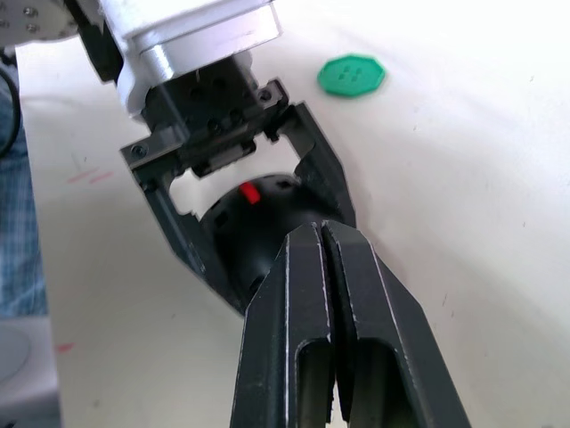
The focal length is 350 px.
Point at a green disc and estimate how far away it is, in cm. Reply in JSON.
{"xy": [351, 75], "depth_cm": 26.9}
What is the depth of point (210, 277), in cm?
14.8
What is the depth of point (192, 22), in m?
0.105
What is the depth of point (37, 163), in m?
0.271
